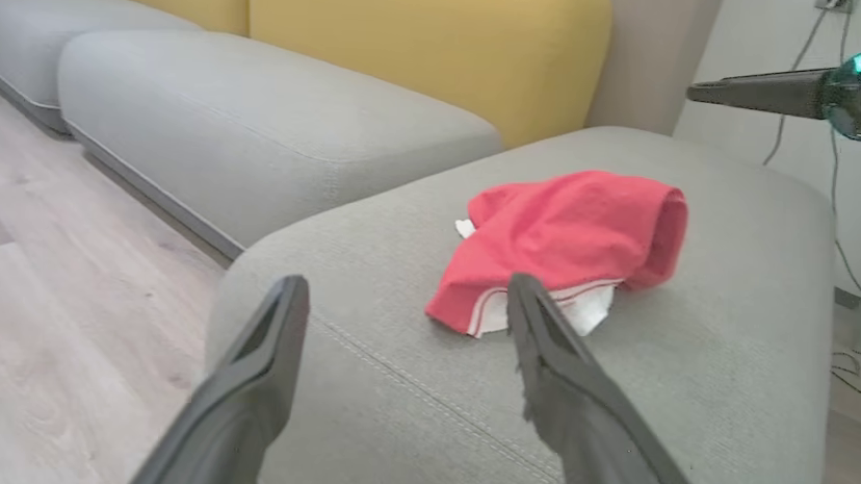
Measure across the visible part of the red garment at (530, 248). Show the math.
Real size ≈ 20.2 cm
Edges: (444, 272), (686, 207)
Size in the image = sqrt((686 - 444)^2 + (272 - 207)^2) = 251 px
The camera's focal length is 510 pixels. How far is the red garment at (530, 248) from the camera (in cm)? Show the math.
Depth = focal length * real size / size in the image = 510 * 20.2 / 251 = 41.0 cm
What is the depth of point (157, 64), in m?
1.139
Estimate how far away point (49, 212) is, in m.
1.178
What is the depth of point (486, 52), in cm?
119.1
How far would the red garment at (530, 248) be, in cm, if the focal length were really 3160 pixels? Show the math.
Depth = focal length * real size / size in the image = 3160 * 20.2 / 251 = 254.3 cm
